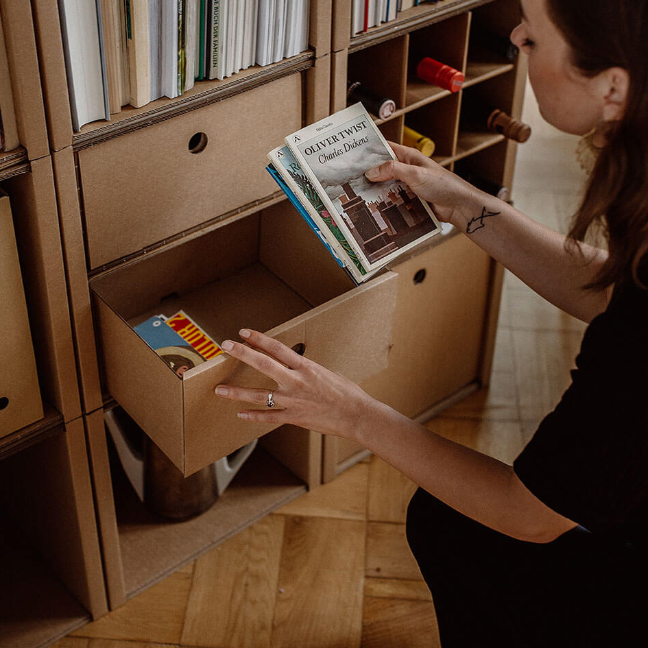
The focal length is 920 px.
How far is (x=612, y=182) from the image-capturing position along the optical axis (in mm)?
951

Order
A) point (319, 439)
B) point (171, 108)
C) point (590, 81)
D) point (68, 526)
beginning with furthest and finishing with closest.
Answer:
point (319, 439) → point (68, 526) → point (171, 108) → point (590, 81)

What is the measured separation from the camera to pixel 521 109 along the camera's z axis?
171 centimetres

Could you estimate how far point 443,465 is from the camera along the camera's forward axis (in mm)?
1096

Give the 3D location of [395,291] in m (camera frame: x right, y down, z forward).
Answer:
(0.10, -0.05, 1.33)

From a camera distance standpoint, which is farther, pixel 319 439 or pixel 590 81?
pixel 319 439

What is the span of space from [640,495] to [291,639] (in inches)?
30.8

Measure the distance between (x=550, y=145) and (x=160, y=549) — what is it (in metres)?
1.98

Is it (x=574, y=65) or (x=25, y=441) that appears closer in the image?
(x=574, y=65)

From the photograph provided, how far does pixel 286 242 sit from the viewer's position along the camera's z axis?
156 cm

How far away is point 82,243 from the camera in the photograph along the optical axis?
1.16m

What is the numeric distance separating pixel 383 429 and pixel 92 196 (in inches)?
18.2

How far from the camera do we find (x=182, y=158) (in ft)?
3.99

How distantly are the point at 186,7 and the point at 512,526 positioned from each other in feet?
2.38

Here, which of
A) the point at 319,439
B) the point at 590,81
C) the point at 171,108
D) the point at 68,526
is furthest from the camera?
the point at 319,439

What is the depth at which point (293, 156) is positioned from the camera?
1206 mm

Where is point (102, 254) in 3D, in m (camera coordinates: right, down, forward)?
(-0.29, -0.09, 1.20)

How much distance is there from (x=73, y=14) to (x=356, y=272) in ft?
1.58

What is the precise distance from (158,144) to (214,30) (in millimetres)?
160

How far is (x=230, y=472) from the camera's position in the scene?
1781mm

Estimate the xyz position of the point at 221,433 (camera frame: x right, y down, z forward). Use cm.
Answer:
(-14, 15, 125)

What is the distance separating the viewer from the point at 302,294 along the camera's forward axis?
5.16 feet

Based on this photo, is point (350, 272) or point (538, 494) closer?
point (538, 494)
